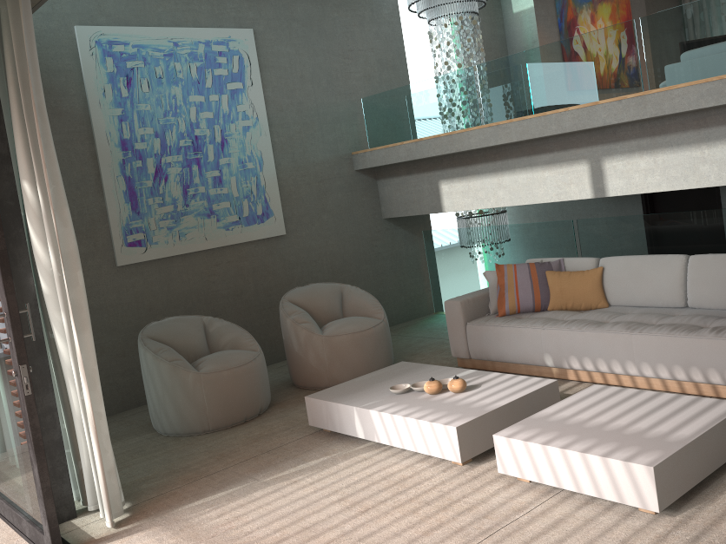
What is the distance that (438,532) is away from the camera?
139 inches

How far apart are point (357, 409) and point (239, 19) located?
437cm

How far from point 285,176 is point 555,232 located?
2.73 meters

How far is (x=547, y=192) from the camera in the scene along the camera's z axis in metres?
6.71

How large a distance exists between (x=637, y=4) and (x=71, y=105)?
825 centimetres

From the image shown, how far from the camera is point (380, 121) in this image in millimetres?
8107

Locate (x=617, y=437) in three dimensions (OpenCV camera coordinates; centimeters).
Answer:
(120, 78, 361)

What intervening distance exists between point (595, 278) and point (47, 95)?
4643mm

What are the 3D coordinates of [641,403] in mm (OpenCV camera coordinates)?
(1460, 691, 4015)

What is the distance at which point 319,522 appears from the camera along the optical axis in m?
3.85

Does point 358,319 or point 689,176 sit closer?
point 689,176

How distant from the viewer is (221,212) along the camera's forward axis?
7.25 meters

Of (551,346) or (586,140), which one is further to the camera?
(586,140)

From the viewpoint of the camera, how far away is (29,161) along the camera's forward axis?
4204 mm

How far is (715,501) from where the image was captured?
336cm

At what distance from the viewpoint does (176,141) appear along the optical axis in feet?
22.9

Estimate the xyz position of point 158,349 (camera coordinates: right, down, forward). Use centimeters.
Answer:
(-150, 56, 575)

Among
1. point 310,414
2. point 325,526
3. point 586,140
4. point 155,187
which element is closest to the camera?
point 325,526

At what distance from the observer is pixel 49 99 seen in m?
6.32

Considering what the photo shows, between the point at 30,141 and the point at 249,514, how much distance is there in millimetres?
2271

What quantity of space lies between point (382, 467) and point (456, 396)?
0.64m

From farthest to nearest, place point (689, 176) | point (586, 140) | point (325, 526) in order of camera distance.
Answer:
point (586, 140)
point (689, 176)
point (325, 526)

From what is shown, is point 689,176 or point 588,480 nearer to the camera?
point 588,480
